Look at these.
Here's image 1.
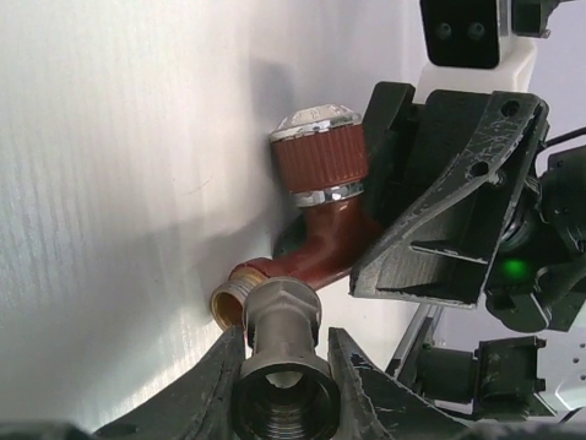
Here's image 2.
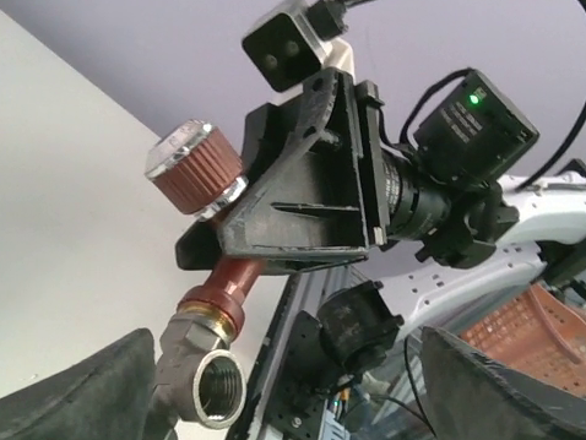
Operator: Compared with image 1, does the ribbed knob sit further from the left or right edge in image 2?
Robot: right
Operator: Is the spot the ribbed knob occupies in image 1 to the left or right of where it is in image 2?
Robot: right
